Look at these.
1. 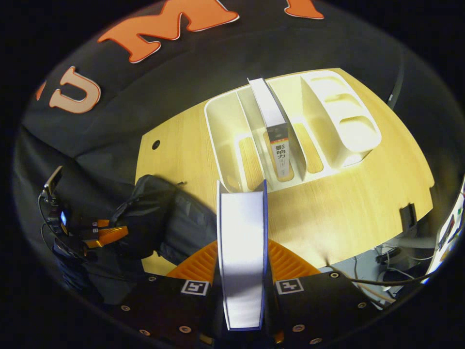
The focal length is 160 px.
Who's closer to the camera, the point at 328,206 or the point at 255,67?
point at 328,206
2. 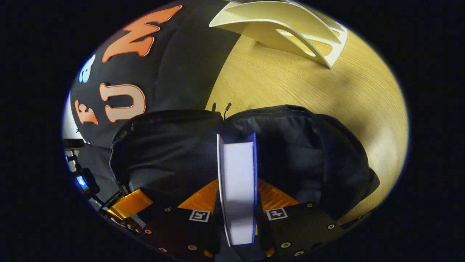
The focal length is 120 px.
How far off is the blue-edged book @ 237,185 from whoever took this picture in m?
0.103
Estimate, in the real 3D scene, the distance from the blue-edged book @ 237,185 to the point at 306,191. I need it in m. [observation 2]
0.100
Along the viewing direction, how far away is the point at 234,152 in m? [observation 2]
0.109
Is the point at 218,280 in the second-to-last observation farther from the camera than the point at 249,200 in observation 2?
no
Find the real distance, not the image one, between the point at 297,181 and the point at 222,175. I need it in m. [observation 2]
0.109
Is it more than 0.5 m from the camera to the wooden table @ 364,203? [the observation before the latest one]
no
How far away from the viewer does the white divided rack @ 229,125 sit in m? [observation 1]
0.430
